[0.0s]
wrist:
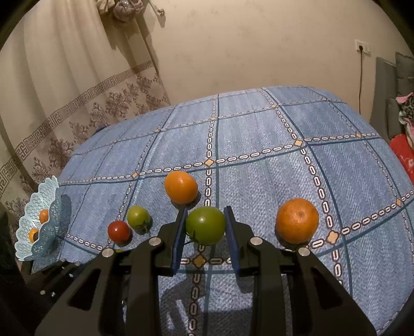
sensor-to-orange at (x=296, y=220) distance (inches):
4.1
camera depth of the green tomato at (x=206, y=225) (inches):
4.0
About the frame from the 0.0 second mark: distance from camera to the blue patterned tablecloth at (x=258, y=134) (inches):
9.1
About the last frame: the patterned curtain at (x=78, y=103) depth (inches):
18.0
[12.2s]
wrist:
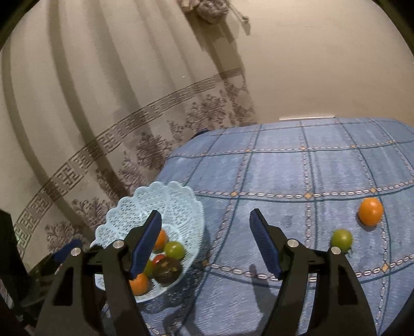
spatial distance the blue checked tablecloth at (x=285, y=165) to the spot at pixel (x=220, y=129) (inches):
12.3
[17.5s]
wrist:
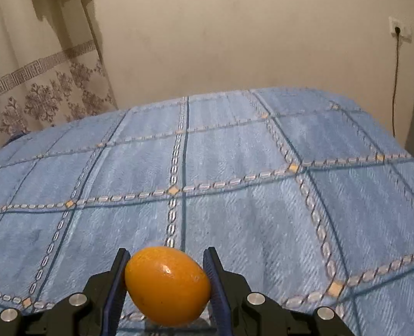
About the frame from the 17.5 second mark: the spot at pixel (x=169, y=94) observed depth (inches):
42.5
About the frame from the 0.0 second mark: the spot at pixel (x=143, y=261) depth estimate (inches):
2.4
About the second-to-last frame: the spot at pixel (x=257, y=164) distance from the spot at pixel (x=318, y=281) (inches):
10.5
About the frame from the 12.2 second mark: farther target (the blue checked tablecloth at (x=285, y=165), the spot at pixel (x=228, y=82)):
spot at pixel (x=228, y=82)
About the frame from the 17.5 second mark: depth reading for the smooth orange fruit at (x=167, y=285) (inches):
3.3
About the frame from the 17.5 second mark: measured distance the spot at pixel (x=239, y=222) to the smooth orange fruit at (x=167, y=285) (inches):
4.8
